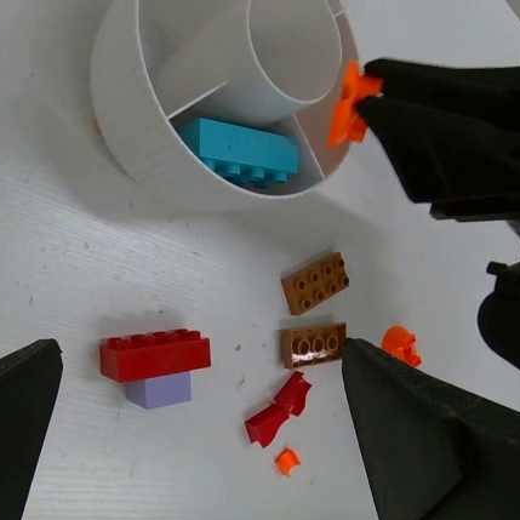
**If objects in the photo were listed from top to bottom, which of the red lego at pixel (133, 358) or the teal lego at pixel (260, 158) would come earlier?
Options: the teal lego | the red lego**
the teal lego

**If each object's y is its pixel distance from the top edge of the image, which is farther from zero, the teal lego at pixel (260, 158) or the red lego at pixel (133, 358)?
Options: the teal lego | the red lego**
the red lego

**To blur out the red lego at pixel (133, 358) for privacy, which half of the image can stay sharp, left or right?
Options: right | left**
right

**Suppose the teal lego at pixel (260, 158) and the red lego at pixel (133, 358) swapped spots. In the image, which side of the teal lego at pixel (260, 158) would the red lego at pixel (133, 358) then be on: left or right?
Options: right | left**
right

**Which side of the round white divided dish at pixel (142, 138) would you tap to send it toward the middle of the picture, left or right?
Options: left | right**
left

